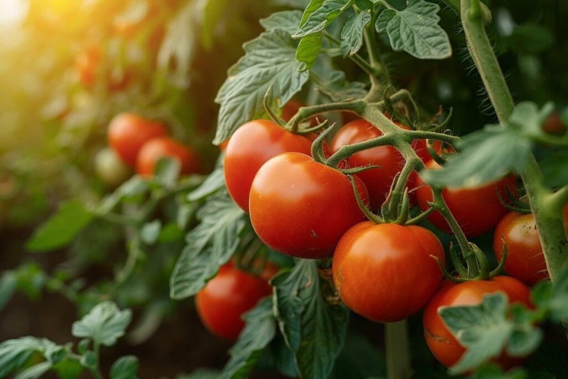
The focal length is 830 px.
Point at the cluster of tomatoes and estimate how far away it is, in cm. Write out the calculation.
Location: (140, 149)
Edges: (99, 151), (198, 155)
Apparent size = √((198 - 99)² + (155 - 151)²) = 99 px
True size ≈ 10.8 cm
Distance from the camera = focal length · true size / apparent size = 830 · 10.8 / 99 = 90.5 cm
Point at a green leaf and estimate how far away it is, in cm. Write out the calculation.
Location: (257, 80)
Edges: (213, 141), (291, 39)
Apparent size = √((291 - 213)² + (141 - 39)²) = 128 px
True size ≈ 8.6 cm
Distance from the camera = focal length · true size / apparent size = 830 · 8.6 / 128 = 55.8 cm
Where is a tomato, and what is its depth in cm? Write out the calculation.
Location: (303, 206)
Edges: (251, 191), (362, 220)
Apparent size = √((362 - 251)² + (220 - 191)²) = 115 px
True size ≈ 6.8 cm
Distance from the camera = focal length · true size / apparent size = 830 · 6.8 / 115 = 49.1 cm
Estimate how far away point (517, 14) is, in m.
0.787
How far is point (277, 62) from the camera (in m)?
0.558
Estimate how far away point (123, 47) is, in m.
0.898
